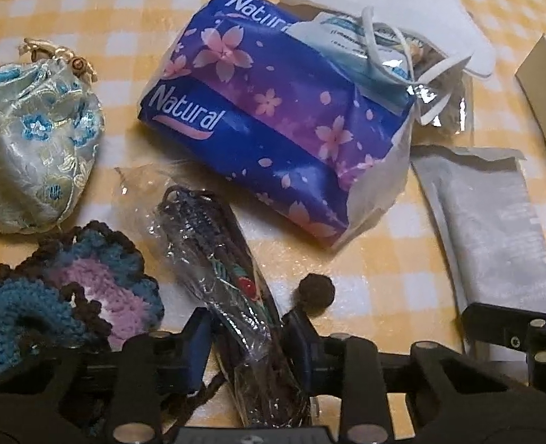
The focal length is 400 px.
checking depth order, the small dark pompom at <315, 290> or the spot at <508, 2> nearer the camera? The small dark pompom at <315, 290>, it seems.
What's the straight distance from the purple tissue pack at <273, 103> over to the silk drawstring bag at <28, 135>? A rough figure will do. About 106 millimetres.
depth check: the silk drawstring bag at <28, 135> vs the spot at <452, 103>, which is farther That's the spot at <452, 103>.
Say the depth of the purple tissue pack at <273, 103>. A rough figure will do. Close to 167 millimetres.
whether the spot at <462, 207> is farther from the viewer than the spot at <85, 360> Yes
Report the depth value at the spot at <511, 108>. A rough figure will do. 260 millimetres from the camera.
